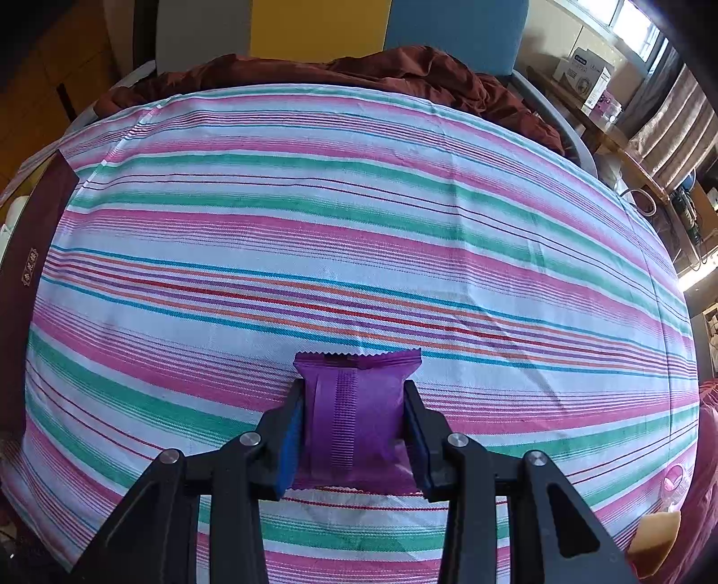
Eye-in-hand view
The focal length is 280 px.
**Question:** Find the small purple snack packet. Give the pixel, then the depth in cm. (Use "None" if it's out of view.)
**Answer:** 355,413, 9.7 centimeters

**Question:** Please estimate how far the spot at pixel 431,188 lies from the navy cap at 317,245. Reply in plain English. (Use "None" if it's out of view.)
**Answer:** None

